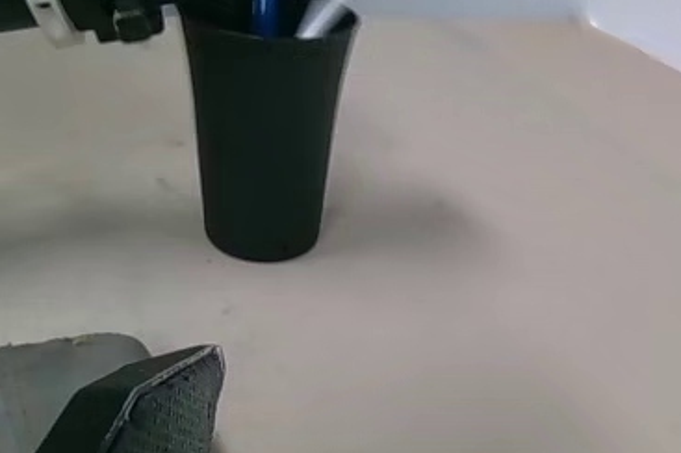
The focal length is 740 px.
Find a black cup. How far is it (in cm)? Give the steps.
Position in the image: (269, 140)
Endpoints: (196, 135), (335, 119)
Span in pixels = √((335 − 196)² + (135 − 119)²) = 140 px
Actual span ≈ 6.3 cm
Distance from the camera = focal length × actual span ÷ span in pixels = 740 × 6.3 ÷ 140 = 33.3 cm
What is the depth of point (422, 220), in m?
0.415
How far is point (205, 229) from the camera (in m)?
0.375
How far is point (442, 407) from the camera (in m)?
0.295
